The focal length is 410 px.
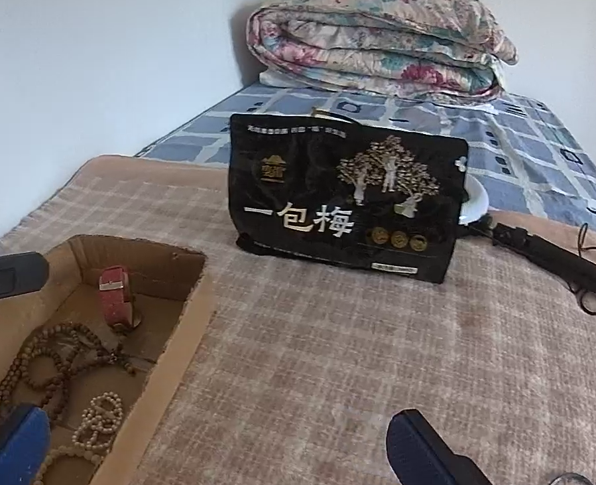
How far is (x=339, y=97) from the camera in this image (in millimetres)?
1046

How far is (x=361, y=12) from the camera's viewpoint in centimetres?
94.1

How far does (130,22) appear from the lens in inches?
26.21

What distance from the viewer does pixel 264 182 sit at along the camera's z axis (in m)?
0.41

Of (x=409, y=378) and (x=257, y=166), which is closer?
(x=409, y=378)

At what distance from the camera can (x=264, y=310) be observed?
1.226 ft

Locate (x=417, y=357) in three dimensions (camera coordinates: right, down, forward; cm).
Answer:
(10.5, 9.4, 33.0)

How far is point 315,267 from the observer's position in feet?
1.41

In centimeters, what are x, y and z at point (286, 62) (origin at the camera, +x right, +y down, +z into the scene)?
(-1.3, -50.6, 107.7)

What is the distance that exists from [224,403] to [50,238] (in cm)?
35.4

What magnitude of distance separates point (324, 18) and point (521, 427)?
40.95 inches

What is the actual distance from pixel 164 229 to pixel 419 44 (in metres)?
0.87

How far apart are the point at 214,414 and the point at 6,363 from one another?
0.20m

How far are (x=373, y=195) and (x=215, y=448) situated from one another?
0.27 m

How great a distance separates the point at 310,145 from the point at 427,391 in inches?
9.60

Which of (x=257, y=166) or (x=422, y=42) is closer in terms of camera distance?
(x=257, y=166)

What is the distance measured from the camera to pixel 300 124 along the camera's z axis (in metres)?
0.38

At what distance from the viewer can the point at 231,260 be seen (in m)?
0.44

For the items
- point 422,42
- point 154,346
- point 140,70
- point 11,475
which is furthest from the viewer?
point 422,42

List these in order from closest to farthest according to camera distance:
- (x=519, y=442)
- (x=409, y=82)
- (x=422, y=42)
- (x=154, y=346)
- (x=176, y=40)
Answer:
(x=519, y=442) < (x=154, y=346) < (x=176, y=40) < (x=422, y=42) < (x=409, y=82)

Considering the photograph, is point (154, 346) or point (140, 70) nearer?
point (154, 346)

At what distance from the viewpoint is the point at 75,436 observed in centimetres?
23.9

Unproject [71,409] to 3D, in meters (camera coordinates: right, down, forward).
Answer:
(-0.175, 0.131, 0.264)
